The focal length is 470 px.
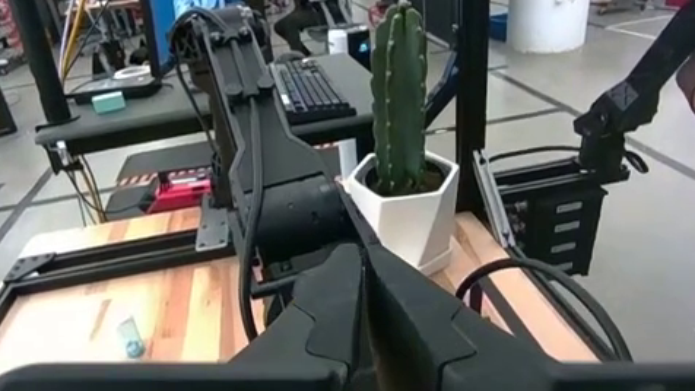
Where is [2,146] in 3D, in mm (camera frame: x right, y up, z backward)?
(-2709, 382, -3511)

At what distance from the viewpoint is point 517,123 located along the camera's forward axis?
10.028 ft

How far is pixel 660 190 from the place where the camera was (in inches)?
89.89

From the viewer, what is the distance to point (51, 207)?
260.3 cm

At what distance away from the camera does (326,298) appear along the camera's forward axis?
0.077 metres

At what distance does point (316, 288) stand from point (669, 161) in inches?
115.60

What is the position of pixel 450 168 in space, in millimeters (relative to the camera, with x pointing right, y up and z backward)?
(134, 36, -630)

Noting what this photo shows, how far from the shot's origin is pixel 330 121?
39.83 inches

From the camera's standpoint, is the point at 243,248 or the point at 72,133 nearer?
the point at 243,248

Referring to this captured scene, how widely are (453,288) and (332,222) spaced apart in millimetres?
389

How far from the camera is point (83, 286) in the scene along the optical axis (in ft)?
2.288

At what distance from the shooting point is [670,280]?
1.775 metres

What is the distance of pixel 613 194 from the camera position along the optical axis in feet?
7.491

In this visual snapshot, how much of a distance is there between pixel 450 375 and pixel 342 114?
0.980 meters

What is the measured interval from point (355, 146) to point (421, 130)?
499 mm

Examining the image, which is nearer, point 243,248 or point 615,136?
point 243,248

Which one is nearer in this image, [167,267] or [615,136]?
[167,267]

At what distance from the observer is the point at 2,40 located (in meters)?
4.164

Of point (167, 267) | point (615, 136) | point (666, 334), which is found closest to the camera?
point (167, 267)

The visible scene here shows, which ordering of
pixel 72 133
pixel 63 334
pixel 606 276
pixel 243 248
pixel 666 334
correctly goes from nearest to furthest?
1. pixel 243 248
2. pixel 63 334
3. pixel 72 133
4. pixel 666 334
5. pixel 606 276

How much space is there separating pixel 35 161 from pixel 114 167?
0.766 m

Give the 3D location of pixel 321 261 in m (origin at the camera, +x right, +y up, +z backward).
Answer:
(-0.016, -0.039, -0.280)

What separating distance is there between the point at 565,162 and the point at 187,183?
1543 millimetres
